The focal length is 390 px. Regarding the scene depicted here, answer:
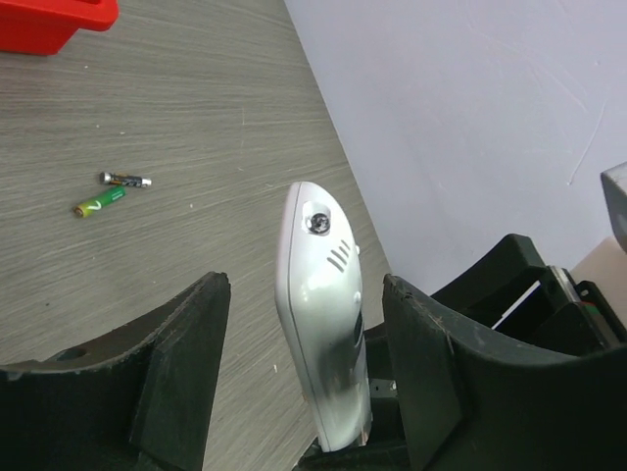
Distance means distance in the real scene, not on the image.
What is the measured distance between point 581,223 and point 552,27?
283 mm

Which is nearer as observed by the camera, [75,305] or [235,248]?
[75,305]

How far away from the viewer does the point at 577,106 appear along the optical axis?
1.769 feet

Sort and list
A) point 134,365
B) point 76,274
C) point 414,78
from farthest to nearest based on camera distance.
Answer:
point 414,78, point 76,274, point 134,365

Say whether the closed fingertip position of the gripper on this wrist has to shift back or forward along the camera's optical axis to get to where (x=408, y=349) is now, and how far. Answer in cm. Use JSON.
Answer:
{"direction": "back", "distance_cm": 3.6}

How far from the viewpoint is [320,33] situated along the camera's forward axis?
696 mm

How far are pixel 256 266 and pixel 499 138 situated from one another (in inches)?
16.99

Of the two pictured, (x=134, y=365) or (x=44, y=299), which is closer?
(x=134, y=365)

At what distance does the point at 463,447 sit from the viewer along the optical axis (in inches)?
2.94

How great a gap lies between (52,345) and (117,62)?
26.6cm

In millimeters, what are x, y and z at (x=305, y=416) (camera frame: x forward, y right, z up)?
(429, -10, -200)

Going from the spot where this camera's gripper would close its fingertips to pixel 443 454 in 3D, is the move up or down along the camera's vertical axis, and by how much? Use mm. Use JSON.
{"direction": "down", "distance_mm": 30}

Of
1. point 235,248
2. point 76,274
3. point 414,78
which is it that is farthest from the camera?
point 414,78

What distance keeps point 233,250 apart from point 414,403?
0.332 m

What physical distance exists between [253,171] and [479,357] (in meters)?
0.439

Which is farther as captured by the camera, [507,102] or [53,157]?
[507,102]

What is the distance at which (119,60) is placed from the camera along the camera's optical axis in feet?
1.211

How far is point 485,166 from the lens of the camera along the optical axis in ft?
2.023

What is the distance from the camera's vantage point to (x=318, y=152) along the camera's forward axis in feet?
2.043

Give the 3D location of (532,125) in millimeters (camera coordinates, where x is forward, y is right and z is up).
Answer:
(571, 327, 168)

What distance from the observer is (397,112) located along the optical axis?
0.663 meters

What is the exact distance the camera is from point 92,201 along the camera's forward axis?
11.84 inches

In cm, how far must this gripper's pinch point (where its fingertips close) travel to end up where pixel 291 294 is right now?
5.4

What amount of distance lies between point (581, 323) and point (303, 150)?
492 millimetres

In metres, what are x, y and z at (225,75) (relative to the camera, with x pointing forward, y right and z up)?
(0.492, -0.114, 0.209)

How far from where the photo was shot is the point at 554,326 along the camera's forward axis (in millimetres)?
150

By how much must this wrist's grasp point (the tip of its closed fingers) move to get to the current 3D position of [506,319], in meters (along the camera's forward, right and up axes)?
(0.032, 0.094, -0.021)
